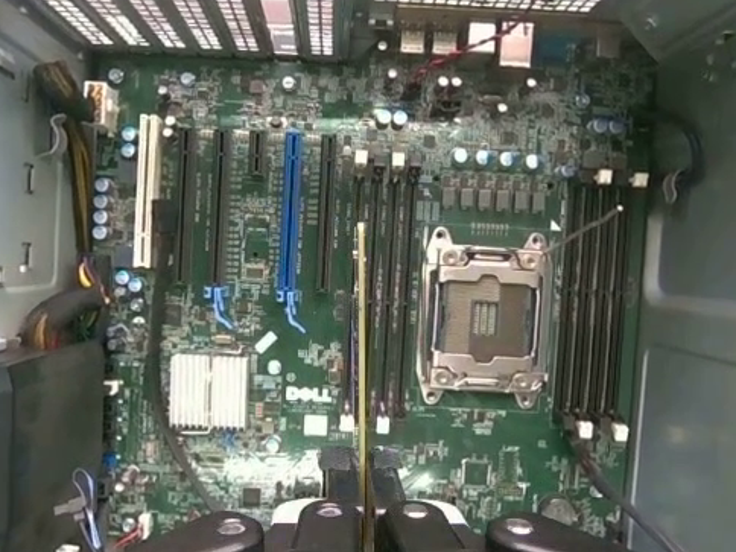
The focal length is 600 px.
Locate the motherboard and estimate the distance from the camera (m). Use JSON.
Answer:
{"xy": [259, 475], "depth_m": 0.349}

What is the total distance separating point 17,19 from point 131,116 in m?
0.084

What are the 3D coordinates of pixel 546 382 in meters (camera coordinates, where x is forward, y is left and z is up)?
(0.356, -0.104, -0.062)

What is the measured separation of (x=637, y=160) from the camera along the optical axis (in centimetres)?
35.9

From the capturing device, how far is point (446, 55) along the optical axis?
0.336m

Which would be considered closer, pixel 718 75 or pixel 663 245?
pixel 718 75

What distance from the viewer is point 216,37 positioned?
31.1cm

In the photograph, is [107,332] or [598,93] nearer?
[107,332]

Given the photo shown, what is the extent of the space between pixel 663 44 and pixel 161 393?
0.321 meters

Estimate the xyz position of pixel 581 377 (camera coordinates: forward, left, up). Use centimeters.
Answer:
(35.6, -12.4, -6.0)

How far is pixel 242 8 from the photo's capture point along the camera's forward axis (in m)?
0.275

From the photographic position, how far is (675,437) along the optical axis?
1.055 ft

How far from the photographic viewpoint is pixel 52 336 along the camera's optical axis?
0.901 ft

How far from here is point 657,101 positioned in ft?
1.162

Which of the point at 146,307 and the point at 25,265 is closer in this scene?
the point at 25,265

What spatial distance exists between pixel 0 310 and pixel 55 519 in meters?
0.101

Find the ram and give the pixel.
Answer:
(361, 336)

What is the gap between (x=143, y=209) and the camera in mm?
329

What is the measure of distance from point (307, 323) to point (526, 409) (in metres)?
0.139
